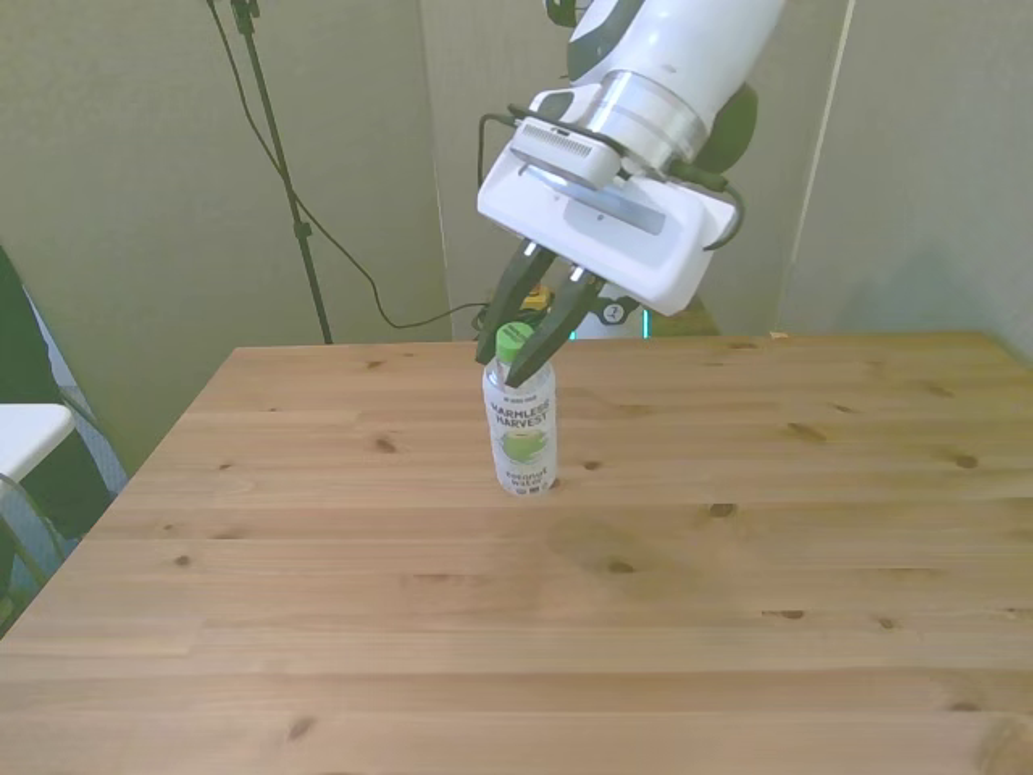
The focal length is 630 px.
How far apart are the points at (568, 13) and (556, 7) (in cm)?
1.8
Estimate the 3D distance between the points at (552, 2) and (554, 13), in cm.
1.6
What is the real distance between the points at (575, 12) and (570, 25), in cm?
2.7
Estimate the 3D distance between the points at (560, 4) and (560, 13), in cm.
1.4
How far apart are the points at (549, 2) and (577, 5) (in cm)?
3.9
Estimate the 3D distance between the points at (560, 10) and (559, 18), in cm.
1.5
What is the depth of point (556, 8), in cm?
81.6
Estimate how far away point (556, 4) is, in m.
0.809
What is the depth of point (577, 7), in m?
0.806
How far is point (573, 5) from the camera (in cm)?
80.3
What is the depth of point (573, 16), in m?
0.819
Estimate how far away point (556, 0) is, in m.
0.806
